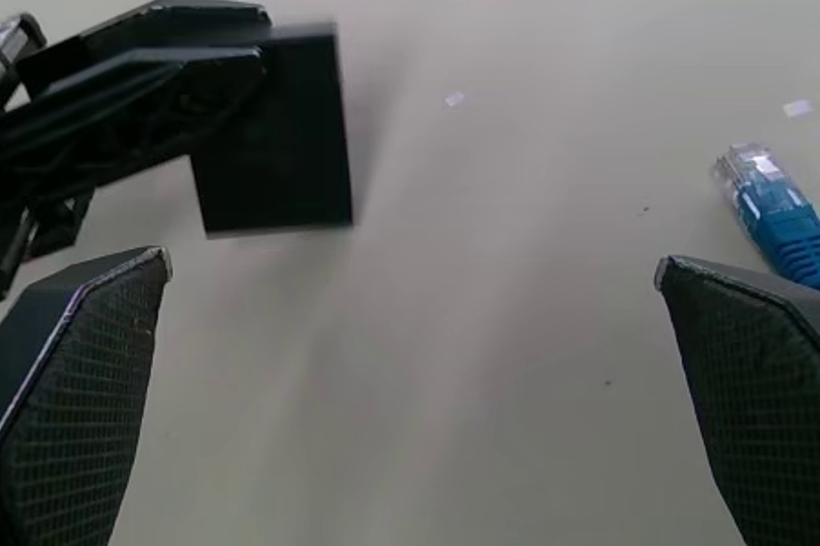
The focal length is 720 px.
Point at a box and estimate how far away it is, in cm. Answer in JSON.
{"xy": [271, 126], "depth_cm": 18.7}
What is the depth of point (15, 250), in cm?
18.3
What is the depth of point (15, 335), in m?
0.071
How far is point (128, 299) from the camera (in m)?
0.089
